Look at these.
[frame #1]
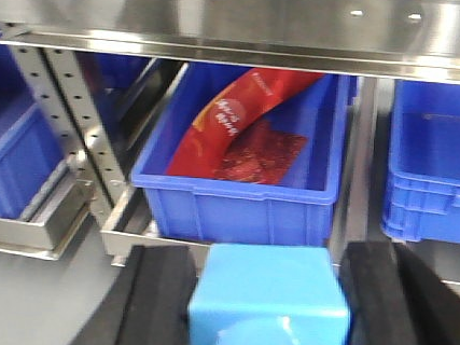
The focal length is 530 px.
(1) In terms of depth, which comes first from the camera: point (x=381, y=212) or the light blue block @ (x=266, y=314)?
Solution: light blue block @ (x=266, y=314)
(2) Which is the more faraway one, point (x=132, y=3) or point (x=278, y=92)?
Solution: point (x=278, y=92)
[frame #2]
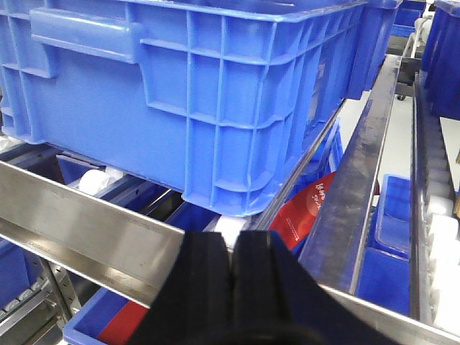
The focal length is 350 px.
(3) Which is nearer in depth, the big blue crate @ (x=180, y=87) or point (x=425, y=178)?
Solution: big blue crate @ (x=180, y=87)
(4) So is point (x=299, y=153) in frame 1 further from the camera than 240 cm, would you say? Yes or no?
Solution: No
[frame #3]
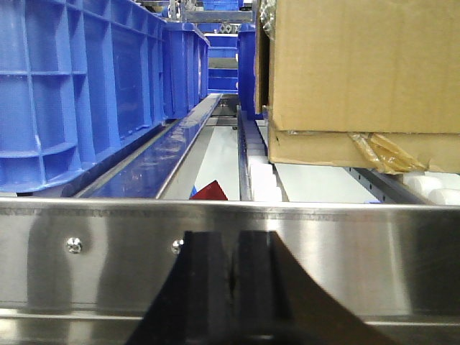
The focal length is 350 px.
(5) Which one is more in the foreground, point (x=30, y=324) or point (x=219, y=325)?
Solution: point (x=219, y=325)
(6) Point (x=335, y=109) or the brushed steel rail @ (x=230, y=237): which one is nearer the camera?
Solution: brushed steel rail @ (x=230, y=237)
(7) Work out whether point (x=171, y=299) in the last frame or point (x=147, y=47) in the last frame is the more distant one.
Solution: point (x=147, y=47) in the last frame
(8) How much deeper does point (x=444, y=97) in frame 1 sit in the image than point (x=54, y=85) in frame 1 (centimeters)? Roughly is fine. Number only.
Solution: 40
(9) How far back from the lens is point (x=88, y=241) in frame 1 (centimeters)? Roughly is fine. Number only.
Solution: 130
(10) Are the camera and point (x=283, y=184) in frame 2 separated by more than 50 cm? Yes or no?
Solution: No
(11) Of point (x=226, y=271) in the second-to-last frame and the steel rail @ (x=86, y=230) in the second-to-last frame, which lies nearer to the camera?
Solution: point (x=226, y=271) in the second-to-last frame
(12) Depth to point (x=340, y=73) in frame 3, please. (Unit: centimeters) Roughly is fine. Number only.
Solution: 32
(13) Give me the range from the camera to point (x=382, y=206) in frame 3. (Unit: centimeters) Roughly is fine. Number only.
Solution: 20
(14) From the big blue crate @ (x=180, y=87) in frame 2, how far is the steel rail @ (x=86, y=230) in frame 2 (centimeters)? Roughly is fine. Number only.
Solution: 15
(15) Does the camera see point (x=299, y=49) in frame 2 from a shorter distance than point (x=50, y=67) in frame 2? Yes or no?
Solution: Yes
